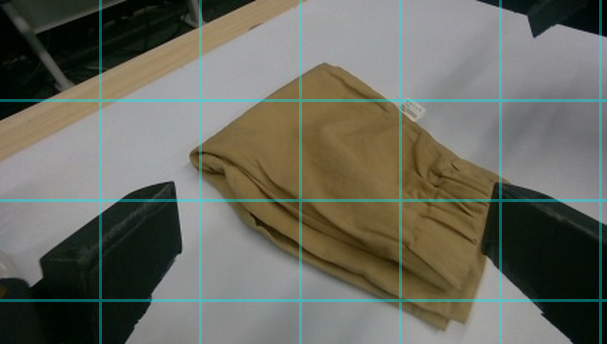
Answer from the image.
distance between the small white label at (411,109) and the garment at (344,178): 11.0 centimetres.
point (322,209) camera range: 22.1 centimetres.
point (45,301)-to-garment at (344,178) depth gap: 18.1 centimetres.
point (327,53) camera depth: 38.2 centimetres.
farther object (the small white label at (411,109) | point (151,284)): The small white label at (411,109).
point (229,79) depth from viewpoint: 35.3 centimetres.
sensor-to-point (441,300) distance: 19.6 centimetres.
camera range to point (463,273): 18.7 centimetres.
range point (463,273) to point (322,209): 9.6 centimetres.
